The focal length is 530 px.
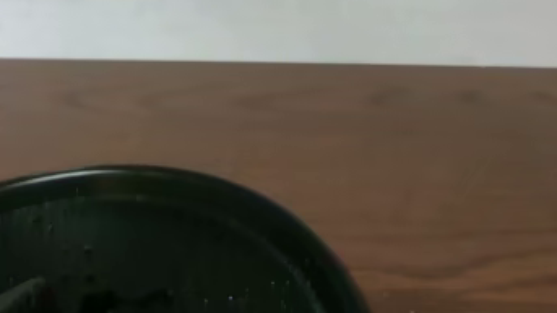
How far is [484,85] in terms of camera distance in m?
0.54

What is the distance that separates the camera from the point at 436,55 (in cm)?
57.8

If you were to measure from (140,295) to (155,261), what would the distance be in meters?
0.03

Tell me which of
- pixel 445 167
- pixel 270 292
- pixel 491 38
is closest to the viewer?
pixel 270 292

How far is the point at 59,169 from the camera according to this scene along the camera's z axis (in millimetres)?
412

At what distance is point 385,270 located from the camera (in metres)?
0.34

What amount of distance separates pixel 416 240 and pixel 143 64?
410 mm

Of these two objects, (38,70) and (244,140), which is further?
(38,70)

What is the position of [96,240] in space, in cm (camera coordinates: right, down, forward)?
(-12.4, 5.8, 37.3)

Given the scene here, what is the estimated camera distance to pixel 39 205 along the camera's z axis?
0.40 meters

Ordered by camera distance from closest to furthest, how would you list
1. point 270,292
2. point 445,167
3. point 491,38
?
point 270,292 → point 445,167 → point 491,38

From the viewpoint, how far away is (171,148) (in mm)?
474

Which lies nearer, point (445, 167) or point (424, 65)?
point (445, 167)

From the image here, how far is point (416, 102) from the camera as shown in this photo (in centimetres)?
52.1

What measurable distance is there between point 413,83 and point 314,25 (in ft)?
0.42

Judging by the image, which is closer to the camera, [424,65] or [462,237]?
[462,237]

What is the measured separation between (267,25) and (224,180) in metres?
0.25

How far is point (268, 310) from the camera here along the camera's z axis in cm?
31.6

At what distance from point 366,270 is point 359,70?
0.30m

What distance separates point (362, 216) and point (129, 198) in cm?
17.5

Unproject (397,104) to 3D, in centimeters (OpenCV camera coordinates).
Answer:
(11.9, -5.2, 52.0)

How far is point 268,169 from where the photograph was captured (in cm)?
44.0

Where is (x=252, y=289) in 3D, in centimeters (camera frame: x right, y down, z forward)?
(-1.5, 8.2, 33.0)
